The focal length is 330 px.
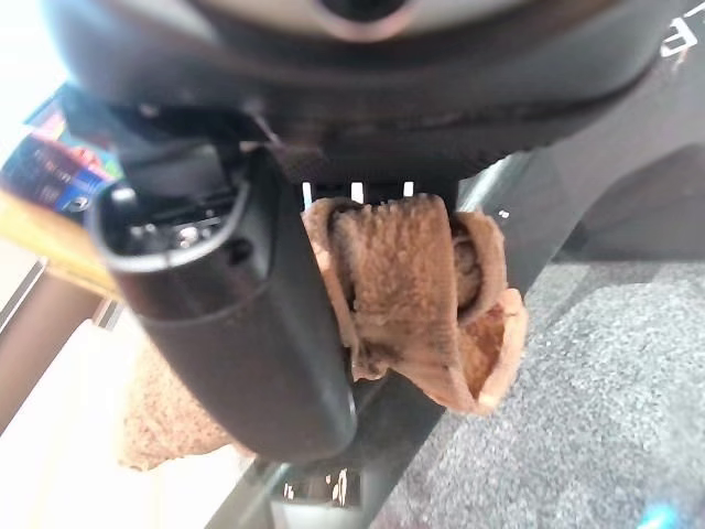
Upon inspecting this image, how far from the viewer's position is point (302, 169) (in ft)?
0.231

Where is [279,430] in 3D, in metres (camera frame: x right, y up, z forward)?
(-0.020, -0.042, 0.089)

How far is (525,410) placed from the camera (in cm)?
41.8

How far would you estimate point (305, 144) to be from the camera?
2.40 inches

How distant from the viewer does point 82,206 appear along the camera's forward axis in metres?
0.341

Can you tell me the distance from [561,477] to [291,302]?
17.32 inches

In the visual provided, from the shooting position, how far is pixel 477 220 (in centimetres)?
8.2

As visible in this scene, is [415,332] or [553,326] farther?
[553,326]

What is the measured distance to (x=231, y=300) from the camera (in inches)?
2.53

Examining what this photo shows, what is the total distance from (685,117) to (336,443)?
0.585 feet

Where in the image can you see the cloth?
[412,299]

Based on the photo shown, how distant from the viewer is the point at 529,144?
0.056 m

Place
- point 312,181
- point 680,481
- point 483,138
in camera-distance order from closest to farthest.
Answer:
point 483,138 < point 312,181 < point 680,481

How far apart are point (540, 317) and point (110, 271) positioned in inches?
19.73

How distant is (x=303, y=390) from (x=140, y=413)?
71 mm

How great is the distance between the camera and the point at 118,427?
11.6 cm

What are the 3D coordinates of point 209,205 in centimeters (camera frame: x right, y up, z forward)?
(-2.7, 1.3, 6.2)
